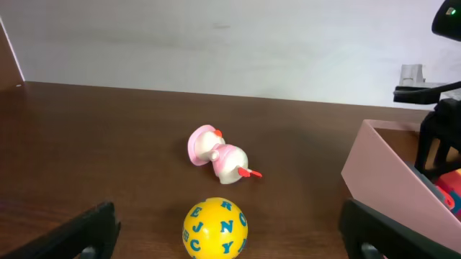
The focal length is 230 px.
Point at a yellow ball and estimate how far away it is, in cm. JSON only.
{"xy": [215, 229], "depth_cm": 21.8}
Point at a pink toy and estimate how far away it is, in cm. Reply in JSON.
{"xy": [209, 148], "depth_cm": 35.1}
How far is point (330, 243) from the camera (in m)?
0.273
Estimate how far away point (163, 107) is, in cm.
54.4
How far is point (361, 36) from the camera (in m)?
0.546
